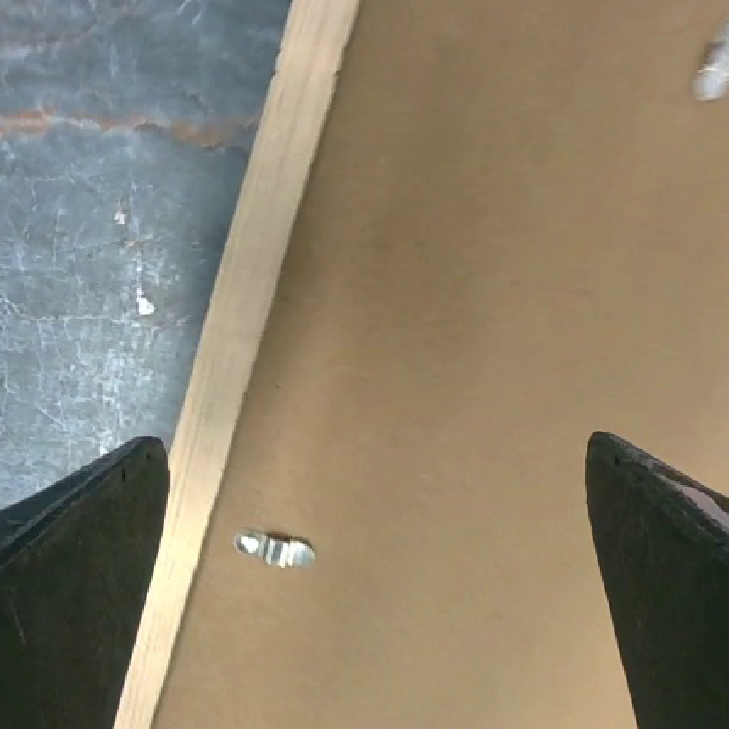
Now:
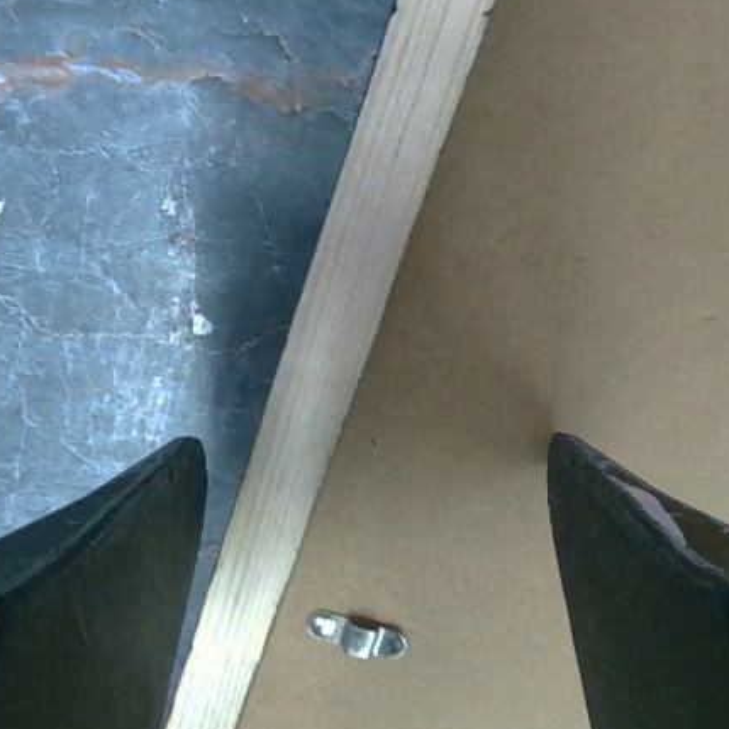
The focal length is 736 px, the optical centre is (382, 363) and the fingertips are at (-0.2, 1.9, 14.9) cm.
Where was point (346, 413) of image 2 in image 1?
[255, 359]
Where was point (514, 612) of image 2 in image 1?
[398, 523]
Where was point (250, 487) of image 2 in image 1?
[184, 421]
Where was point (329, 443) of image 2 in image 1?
[244, 383]
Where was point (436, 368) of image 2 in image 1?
[320, 327]
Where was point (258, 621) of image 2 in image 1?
[194, 535]
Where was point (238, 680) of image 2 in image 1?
[179, 587]
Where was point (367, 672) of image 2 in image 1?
[284, 581]
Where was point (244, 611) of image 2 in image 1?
[183, 525]
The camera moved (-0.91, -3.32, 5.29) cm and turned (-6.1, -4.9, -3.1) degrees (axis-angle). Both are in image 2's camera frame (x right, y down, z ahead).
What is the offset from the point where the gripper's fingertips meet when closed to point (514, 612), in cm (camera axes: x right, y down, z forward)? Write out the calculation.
Match in image 1: (398, 523)
Lens distortion: small
With the camera's turn undone = (398, 523) rotated by (6.1, 4.9, 3.1) degrees = (454, 445)
Shift in y = 445 - 612 = -167 px
Pixels from centre = 445 - 363 = 82 px
Depth = (focal length × move down - pixels from centre × move ahead) / shift = (736 × (-3.32) - 82 × 5.29) / (-167) = (-2443.52 - 433.78) / (-167) = -2877.3 / (-167) = 17.2 cm
Right of the camera = (x - centre x) × depth / focal length = (514 - 382) × 17.2 / 736 = 3.1 cm
Down from the camera = (y - centre y) × depth / focal length = (612 - 363) × 17.2 / 736 = 5.8 cm
Offset = (right, down, depth) - fingertips = (3.1, 5.8, 17.2) - (-0.2, 1.9, 14.9) = (3.3, 3.9, 2.3) cm
Would the fingertips close on that exact spot? no
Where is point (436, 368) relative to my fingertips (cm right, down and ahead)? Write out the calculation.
Match in image 1: (320, 327)
Lens distortion: small
With the camera's turn undone = (320, 327) rotated by (6.1, 4.9, 3.1) degrees = (387, 246)
Shift in y = 246 - 368 = -122 px
Pixels from centre = 246 - 363 = -117 px
Depth = (focal length × move down - pixels from centre × move ahead) / shift = (736 × (-3.32) - (-117) × 5.29) / (-122) = (-2443.52 - (-618.93)) / (-122) = -1824.59 / (-122) = 15.0 cm
Right of the camera = (x - centre x) × depth / focal length = (436 - 382) × 15.0 / 736 = 1.1 cm
Down from the camera = (y - centre y) × depth / focal length = (368 - 363) × 15.0 / 736 = 0.1 cm
Offset = (right, down, depth) - fingertips = (1.1, 0.1, 15.0) - (-0.2, 1.9, 14.9) = (1.3, -1.8, 0.1) cm
Would the fingertips close on that exact spot? maybe
